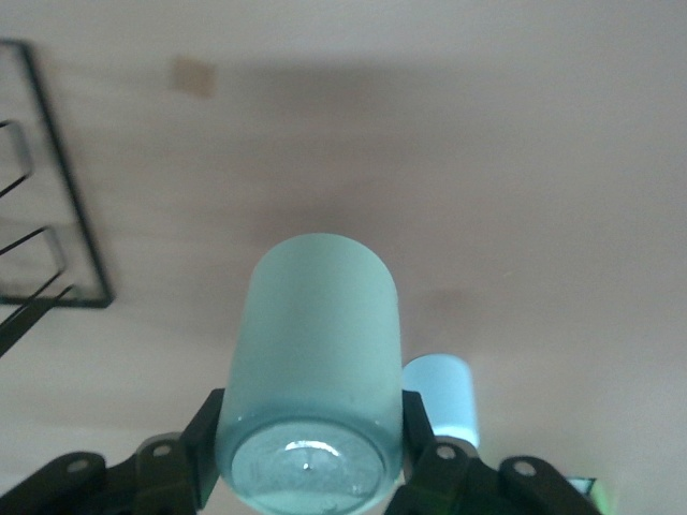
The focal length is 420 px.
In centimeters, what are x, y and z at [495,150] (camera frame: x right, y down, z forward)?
(11.4, -8.3, 31.6)

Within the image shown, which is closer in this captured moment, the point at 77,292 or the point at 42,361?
the point at 77,292

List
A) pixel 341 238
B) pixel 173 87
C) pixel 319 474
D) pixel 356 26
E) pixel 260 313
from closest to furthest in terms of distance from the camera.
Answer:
pixel 319 474
pixel 260 313
pixel 341 238
pixel 356 26
pixel 173 87

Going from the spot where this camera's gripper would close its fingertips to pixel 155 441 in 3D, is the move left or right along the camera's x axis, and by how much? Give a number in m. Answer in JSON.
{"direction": "left", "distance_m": 0.043}

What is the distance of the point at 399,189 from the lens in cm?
33.4

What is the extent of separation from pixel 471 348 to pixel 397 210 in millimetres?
176

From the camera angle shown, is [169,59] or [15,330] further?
[15,330]

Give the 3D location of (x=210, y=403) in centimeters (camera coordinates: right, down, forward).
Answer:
(-4.6, 5.0, 14.2)

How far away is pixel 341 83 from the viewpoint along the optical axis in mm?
293

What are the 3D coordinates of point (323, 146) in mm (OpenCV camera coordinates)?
(-17, -86, 317)

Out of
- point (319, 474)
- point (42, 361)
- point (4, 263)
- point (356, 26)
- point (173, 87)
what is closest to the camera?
point (319, 474)

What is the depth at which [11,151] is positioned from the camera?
0.32 meters

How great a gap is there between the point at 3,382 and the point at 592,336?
639 mm

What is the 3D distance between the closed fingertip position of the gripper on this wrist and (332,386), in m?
0.06

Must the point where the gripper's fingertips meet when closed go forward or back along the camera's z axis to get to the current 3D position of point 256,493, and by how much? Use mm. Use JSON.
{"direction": "back", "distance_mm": 41}

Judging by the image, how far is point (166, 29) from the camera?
27.6 centimetres

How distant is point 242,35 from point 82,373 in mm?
399

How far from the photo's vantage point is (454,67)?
28.5cm

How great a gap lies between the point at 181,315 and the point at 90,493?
0.32m

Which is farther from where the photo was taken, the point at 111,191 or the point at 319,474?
the point at 111,191

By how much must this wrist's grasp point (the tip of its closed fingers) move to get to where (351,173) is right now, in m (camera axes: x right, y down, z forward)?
(0.015, -0.128, 0.164)

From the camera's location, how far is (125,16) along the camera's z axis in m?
0.27

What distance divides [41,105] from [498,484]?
1.223ft

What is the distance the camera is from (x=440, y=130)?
1.013 ft

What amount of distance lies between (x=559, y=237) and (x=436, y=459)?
0.30 m

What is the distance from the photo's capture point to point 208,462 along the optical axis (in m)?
0.13

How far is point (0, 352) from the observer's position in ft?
1.11
